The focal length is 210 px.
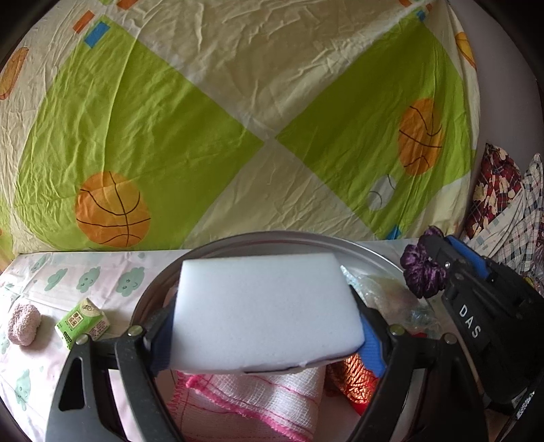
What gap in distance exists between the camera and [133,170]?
230mm

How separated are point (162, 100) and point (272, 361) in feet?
0.91

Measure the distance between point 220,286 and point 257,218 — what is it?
0.24 metres

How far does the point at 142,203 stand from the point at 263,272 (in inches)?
9.85

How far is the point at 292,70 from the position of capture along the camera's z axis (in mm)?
205

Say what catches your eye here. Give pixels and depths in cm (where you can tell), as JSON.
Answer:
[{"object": "white-and-pink woven cloth", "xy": [252, 401], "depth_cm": 10.2}, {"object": "green tissue pack", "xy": [82, 323]}, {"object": "round metal basin", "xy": [218, 243], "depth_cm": 24.0}, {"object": "white sponge block", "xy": [265, 313], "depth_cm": 8.5}, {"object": "wrinkled sheet", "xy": [238, 102], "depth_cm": 21.8}, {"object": "pink fuzzy ball", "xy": [24, 325]}]

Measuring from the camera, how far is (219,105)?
0.706ft

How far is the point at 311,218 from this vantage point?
34.6 centimetres

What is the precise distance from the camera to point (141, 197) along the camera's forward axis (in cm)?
25.7

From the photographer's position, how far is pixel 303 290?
9.4 centimetres

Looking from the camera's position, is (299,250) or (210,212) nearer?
(299,250)

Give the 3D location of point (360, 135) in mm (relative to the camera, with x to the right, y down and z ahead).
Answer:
(151, -155, 282)

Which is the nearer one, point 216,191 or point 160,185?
point 160,185

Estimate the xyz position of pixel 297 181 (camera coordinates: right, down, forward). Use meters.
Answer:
(0.048, -0.078, 0.310)

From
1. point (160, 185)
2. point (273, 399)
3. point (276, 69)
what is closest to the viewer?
point (273, 399)

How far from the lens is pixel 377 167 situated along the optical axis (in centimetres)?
30.9

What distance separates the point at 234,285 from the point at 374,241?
1.212 ft

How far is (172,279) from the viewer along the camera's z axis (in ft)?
0.64
